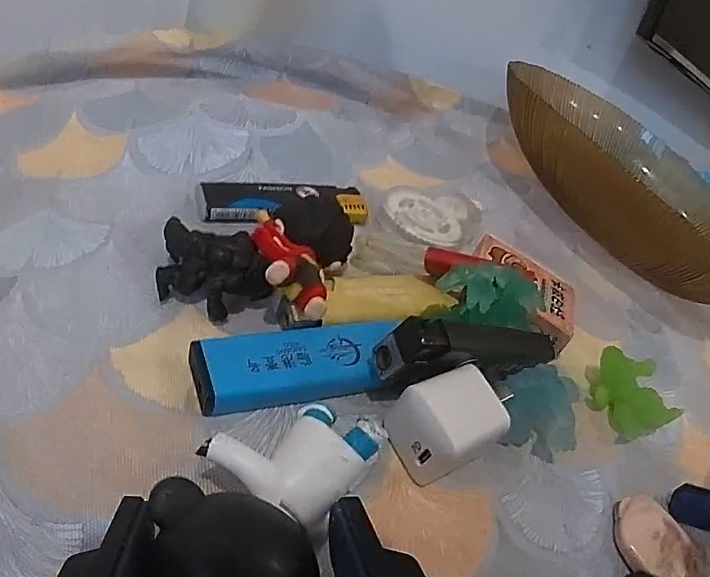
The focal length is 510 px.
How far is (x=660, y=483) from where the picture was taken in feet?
0.636

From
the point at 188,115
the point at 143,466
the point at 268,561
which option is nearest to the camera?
the point at 268,561

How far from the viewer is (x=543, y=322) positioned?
0.714 ft

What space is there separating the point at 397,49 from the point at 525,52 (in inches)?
5.53

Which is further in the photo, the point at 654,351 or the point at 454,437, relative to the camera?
the point at 654,351

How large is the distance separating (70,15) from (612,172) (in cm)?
39.0

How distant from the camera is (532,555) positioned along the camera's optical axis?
0.485 feet

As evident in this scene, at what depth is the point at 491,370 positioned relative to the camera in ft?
0.564

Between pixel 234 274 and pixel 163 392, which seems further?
pixel 234 274

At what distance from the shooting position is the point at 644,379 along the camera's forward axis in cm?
24.3

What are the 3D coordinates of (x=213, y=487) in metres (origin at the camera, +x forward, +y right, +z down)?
(0.130, -0.039, 0.056)

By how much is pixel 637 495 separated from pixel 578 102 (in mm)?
387

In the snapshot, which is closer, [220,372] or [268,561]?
[268,561]

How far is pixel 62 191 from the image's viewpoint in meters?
0.202

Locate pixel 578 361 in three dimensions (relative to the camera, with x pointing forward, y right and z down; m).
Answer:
(0.232, 0.113, 0.030)

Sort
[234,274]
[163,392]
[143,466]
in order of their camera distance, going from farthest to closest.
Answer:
[234,274]
[163,392]
[143,466]

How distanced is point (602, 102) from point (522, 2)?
0.120 meters

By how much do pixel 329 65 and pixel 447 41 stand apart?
16.7cm

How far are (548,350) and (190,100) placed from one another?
0.224 m

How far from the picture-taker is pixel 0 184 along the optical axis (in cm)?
19.4

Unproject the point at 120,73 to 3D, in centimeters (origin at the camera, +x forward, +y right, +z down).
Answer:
(26.9, -13.4, -14.0)

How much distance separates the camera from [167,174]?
0.228 m

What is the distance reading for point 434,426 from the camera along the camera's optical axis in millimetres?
143
